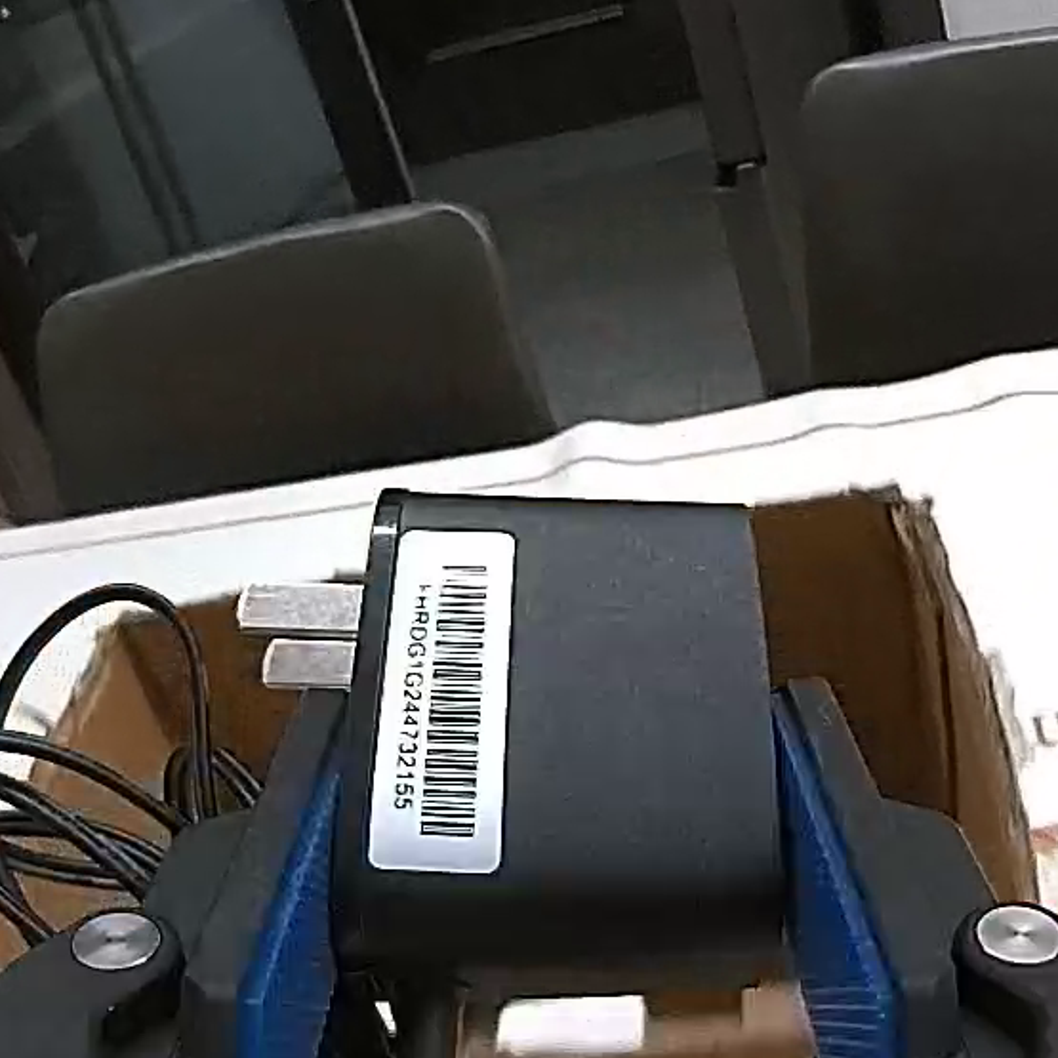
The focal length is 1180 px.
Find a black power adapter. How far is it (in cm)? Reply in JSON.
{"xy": [557, 738], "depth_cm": 10.6}
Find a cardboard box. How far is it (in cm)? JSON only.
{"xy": [864, 610], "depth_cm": 30.0}
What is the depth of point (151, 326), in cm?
76.2
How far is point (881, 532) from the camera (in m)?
0.287
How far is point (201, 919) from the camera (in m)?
0.082
